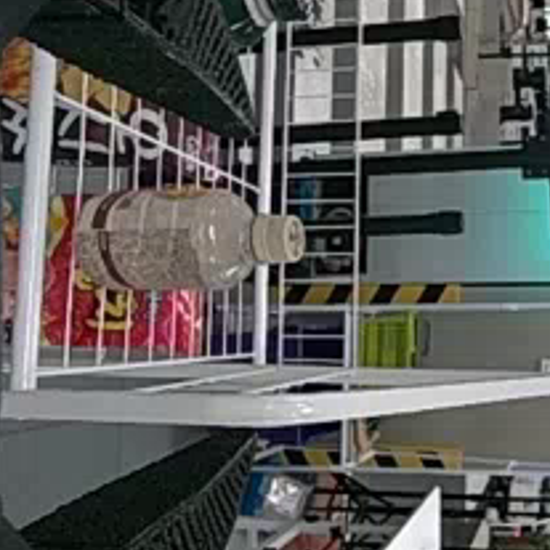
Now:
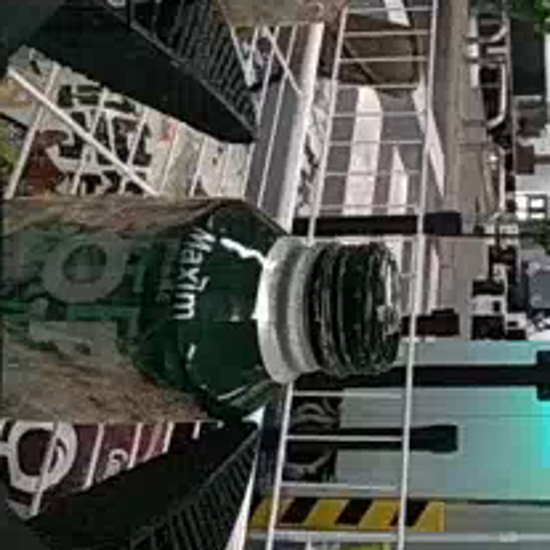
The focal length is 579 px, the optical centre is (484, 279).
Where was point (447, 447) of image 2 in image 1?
[454, 230]
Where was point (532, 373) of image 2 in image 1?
[519, 156]
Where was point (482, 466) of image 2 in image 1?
[487, 249]
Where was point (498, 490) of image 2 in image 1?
[505, 274]
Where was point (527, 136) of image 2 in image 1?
out of view
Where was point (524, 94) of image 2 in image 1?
out of view
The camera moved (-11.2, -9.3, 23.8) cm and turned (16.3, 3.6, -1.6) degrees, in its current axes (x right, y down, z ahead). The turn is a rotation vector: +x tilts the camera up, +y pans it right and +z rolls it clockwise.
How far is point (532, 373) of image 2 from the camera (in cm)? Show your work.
Same point in image 1: (519, 156)
Lens distortion: small
With the camera's turn undone = (519, 156) rotated by (-16.3, -3.6, 1.6) degrees = (483, 323)
Parallax in y = 323 - 373 = -50 px
Pixels from centre = 323 - 279 = 44 px
Depth = (focal length × move down - pixels from centre × move ahead) / parallax = (579 × (-9.3) - 44 × 23.8) / (-50) = (-5384.7 - 1047.2) / (-50) = -6431.9 / (-50) = 128.6 cm
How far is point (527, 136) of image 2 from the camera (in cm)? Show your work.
Same point in image 1: out of view, so can't triangulate
Estimated depth ≈ 836.0 cm
